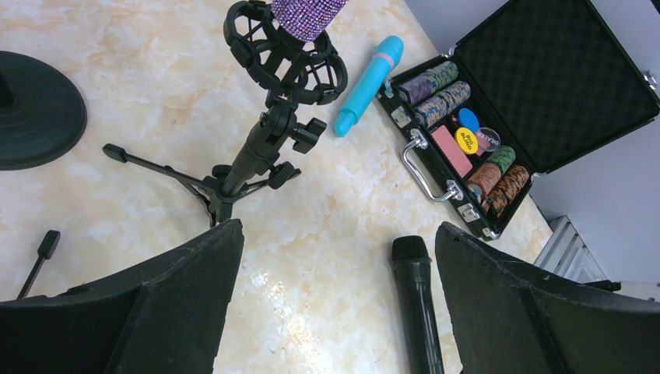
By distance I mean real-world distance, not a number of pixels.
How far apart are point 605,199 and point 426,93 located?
430mm

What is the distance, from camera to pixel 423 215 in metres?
0.504

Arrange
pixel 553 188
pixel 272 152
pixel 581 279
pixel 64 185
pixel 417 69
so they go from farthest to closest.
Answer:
pixel 553 188
pixel 581 279
pixel 417 69
pixel 64 185
pixel 272 152

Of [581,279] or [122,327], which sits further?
[581,279]

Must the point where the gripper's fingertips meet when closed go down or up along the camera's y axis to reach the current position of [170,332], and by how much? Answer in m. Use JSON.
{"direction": "down", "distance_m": 0.019}

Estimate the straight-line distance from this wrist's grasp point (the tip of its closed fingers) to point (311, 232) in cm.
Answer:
25.5

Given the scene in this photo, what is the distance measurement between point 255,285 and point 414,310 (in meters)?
0.189

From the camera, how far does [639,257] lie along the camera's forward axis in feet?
2.142

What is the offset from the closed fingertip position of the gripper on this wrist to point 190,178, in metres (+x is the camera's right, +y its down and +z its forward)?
(-0.135, -0.027, 0.162)

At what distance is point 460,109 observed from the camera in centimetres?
61.9

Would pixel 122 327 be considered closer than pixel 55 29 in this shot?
Yes

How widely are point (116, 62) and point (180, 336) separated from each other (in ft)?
1.203

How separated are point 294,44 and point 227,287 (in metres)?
0.164

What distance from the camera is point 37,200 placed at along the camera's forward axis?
0.918ft

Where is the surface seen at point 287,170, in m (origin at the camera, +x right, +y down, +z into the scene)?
(-0.033, -0.011, 0.230)

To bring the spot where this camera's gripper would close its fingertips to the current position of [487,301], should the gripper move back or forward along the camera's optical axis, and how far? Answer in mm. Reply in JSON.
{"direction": "back", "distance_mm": 53}

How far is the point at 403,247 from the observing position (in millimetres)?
420

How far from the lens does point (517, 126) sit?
0.636 metres

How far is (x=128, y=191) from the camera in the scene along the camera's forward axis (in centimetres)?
31.7

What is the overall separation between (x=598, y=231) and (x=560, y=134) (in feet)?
0.798

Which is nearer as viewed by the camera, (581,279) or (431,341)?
(431,341)

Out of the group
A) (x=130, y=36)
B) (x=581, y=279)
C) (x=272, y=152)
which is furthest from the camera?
(x=581, y=279)

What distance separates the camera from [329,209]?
1.393 feet

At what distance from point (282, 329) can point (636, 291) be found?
0.411 metres

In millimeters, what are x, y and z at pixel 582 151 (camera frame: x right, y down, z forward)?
(442, -64, 595)

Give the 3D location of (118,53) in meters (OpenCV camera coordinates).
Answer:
(-0.234, -0.144, 0.359)

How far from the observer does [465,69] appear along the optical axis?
0.639 metres
